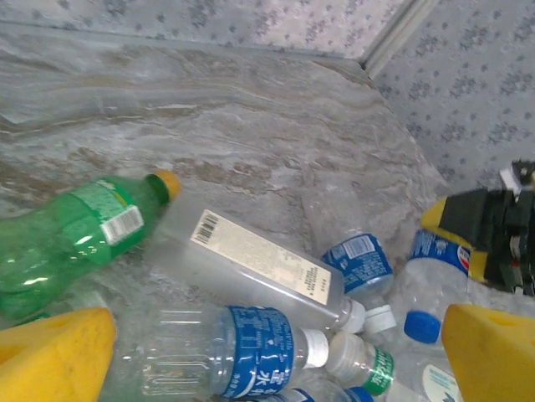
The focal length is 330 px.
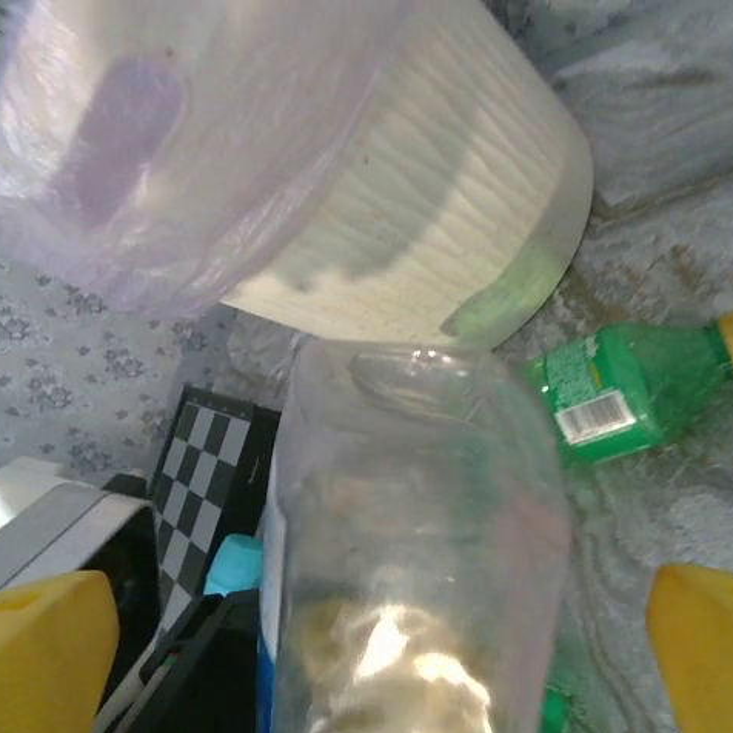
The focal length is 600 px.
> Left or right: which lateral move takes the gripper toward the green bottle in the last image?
Right.
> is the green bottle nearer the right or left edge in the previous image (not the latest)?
Left.
